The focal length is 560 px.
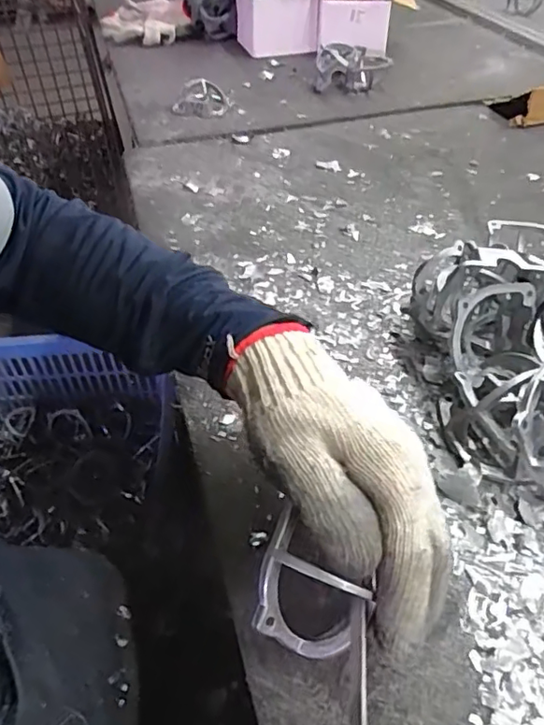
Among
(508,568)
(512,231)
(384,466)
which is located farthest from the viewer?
(512,231)

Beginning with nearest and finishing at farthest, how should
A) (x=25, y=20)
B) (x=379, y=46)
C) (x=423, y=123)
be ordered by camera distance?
1. (x=423, y=123)
2. (x=379, y=46)
3. (x=25, y=20)

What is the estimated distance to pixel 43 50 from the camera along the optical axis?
210.3cm

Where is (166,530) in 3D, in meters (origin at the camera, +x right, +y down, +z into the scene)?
(-0.191, 0.305, 1.023)

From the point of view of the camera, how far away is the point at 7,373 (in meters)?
1.091

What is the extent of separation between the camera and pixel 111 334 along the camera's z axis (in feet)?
1.218

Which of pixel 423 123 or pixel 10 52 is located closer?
pixel 423 123

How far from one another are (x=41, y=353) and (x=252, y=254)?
0.617 meters

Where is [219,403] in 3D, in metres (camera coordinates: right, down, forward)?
(-0.043, 0.033, 0.454)

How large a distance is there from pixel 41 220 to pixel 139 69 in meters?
0.813

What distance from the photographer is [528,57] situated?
3.550 feet

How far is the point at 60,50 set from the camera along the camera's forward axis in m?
2.110

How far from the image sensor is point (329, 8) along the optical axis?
1053 mm

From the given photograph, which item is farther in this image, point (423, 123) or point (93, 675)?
point (423, 123)

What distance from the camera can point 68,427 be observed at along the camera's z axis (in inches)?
44.20

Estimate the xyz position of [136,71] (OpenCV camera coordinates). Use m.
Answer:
(-0.250, -0.536, 1.013)

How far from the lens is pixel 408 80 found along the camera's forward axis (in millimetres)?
989

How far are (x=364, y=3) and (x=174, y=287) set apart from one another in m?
0.948

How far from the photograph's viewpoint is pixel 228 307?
0.337 metres

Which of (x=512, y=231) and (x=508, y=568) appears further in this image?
(x=512, y=231)

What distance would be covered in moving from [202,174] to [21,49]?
1.870 m

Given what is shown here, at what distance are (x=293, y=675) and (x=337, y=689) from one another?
25 millimetres

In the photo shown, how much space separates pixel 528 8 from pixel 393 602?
1.540m
